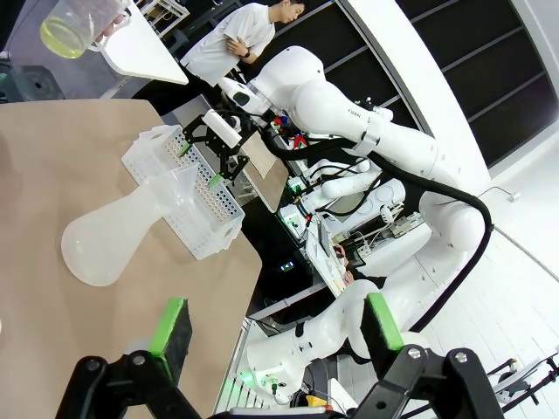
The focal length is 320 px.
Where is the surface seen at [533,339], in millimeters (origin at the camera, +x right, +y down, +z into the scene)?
(2014, 982, 1766)

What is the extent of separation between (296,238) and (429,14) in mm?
3794

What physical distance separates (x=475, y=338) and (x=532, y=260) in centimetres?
102.4

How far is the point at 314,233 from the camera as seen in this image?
7.288ft

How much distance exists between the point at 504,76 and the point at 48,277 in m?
5.215

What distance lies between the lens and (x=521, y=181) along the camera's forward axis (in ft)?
11.173

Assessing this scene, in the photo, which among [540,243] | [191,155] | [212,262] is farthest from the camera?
[540,243]

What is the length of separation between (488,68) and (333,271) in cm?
387.5

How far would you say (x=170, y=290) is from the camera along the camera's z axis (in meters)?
0.518

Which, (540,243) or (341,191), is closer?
(341,191)

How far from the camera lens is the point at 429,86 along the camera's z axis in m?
3.680

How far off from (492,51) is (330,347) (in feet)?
15.648

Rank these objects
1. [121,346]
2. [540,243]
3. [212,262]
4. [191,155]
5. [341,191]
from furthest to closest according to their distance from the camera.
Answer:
[540,243], [341,191], [191,155], [212,262], [121,346]

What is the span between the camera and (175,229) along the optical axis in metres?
0.618

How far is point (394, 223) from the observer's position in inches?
179.80

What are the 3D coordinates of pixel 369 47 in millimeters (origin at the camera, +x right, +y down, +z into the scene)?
(1250, -2286, 3782)

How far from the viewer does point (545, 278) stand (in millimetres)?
2104

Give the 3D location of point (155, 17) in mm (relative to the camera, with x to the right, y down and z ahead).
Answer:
(-1595, -2568, 3344)

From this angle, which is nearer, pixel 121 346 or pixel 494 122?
pixel 121 346

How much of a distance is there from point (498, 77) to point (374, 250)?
3.277 metres

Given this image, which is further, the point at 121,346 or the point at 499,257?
the point at 499,257

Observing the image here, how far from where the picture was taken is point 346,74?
4.026m

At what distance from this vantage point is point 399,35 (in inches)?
138.52
